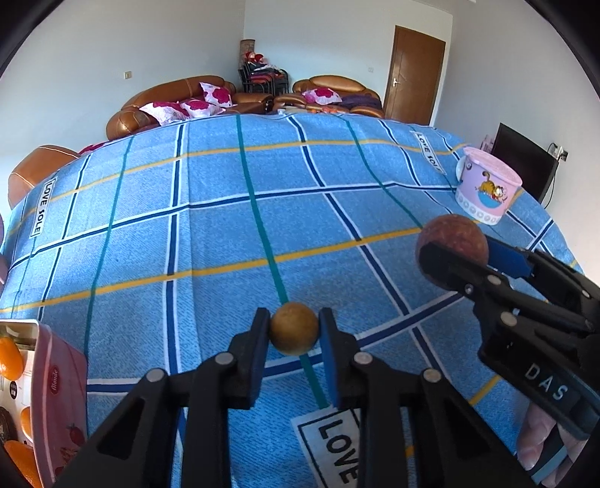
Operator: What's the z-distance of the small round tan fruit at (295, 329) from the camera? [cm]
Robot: 10.3cm
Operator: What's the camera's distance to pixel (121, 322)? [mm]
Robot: 118mm
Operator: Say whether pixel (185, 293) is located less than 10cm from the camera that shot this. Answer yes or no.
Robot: no
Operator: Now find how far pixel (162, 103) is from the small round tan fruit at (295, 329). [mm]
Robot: 2393mm
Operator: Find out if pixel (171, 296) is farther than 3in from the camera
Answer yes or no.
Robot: yes
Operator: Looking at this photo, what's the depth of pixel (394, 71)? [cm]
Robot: 281.4cm
